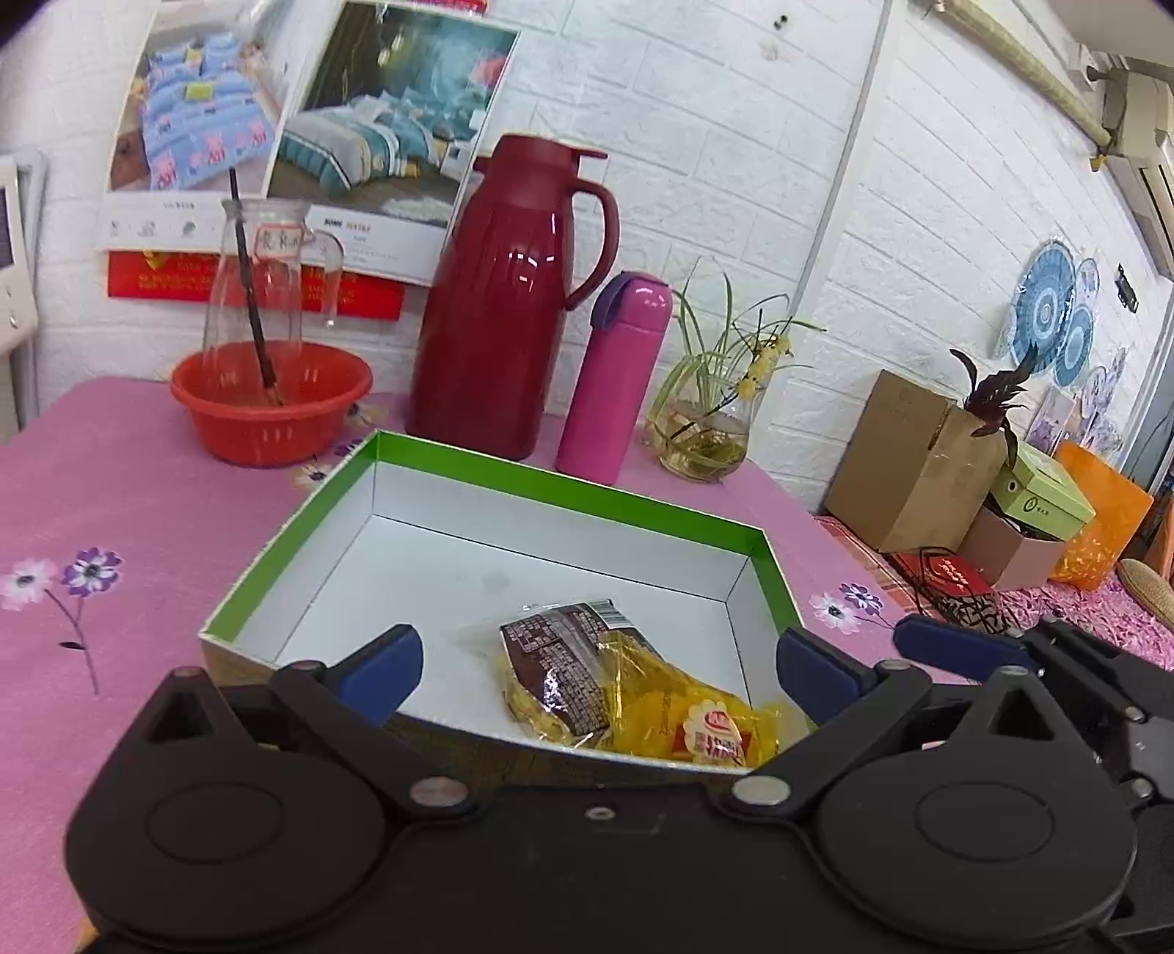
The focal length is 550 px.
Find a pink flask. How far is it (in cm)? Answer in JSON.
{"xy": [633, 306], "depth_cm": 43.3}
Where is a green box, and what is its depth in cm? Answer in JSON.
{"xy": [1033, 492], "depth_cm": 73.1}
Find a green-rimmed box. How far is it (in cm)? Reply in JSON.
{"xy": [438, 538], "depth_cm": 37.2}
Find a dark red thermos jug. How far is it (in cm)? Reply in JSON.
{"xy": [491, 332], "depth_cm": 45.0}
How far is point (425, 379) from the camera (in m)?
0.472
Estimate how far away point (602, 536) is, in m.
0.376
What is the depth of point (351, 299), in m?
0.480
